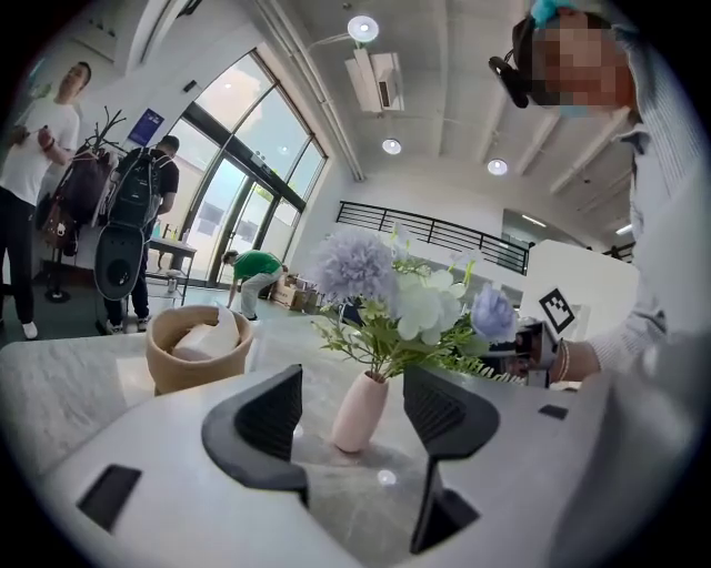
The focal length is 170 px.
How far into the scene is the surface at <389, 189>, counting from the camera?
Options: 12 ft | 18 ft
18 ft
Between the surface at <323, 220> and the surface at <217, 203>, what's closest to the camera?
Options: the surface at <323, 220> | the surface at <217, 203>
the surface at <217, 203>
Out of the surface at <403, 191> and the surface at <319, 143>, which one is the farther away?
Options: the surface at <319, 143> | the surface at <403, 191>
the surface at <403, 191>
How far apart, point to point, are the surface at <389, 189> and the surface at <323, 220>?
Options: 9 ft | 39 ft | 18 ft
9 ft
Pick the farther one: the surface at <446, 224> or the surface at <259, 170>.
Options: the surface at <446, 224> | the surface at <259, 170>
the surface at <446, 224>
